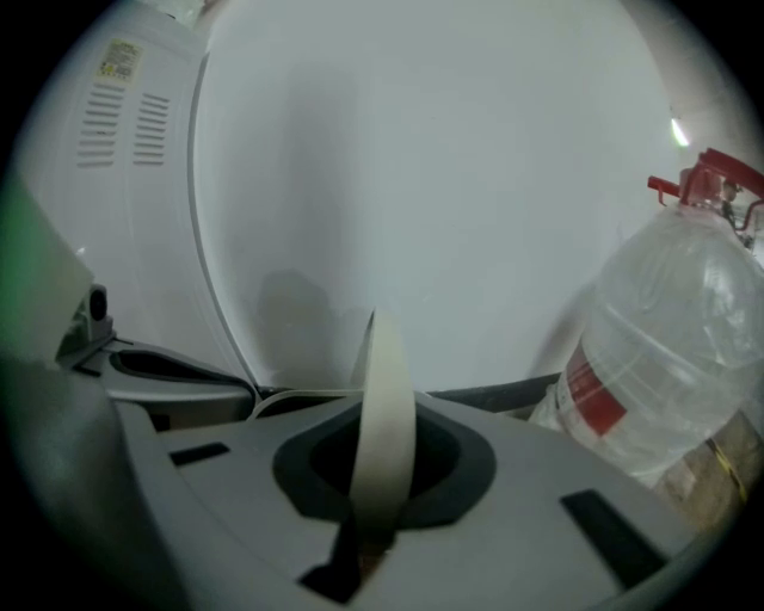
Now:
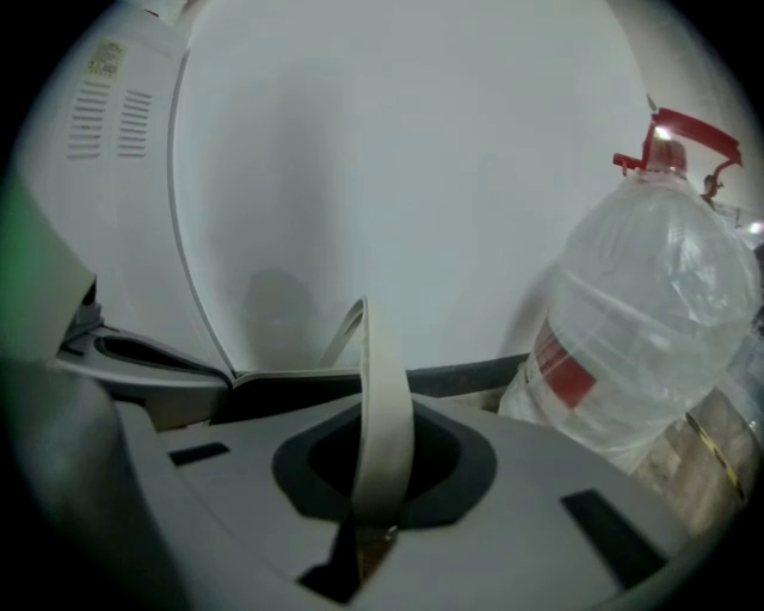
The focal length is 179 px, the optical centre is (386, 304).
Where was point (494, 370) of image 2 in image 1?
[523, 391]
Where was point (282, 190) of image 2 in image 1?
[316, 202]
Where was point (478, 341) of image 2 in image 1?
[509, 363]
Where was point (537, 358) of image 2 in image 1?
[570, 385]
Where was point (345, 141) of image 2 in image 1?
[387, 152]
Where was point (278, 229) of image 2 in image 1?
[311, 244]
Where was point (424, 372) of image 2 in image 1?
[453, 394]
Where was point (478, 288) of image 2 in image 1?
[515, 311]
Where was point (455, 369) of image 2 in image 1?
[483, 390]
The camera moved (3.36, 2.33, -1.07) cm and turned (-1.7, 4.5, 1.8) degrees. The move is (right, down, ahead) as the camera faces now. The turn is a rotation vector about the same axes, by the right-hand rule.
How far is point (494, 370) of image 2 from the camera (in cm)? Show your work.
Same point in image 1: (523, 391)
Lens distortion: too large to triangulate
Depth by eye ≈ 35.7 cm
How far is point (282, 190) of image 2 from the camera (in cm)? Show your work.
Same point in image 1: (316, 202)
Lens distortion: too large to triangulate
Depth by eye ≈ 19.5 cm
